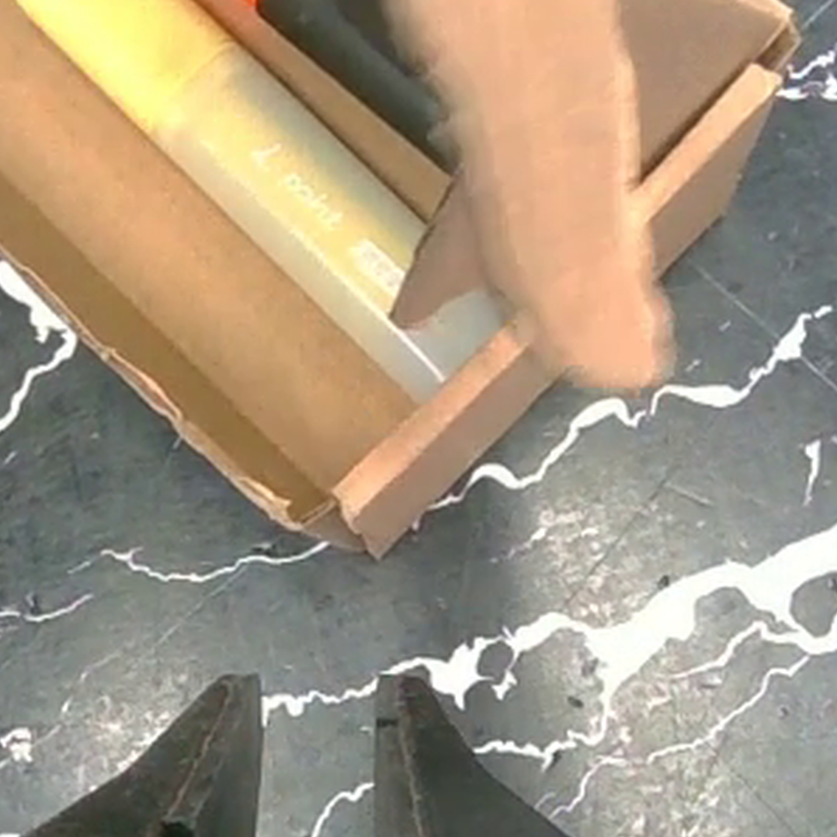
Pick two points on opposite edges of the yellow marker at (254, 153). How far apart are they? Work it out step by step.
True size: about 2.3 cm
Edges: (212, 198), (302, 105)
Size in the image = sqrt((302 - 212)^2 + (198 - 105)^2) = 129 px
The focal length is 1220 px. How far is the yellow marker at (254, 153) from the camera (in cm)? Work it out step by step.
Depth = focal length * true size / size in the image = 1220 * 2.3 / 129 = 21.8 cm
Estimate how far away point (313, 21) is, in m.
0.218
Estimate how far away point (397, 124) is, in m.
0.223
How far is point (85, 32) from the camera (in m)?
0.221
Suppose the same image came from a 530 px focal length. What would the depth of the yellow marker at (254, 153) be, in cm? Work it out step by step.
Depth = focal length * true size / size in the image = 530 * 2.3 / 129 = 9.4 cm
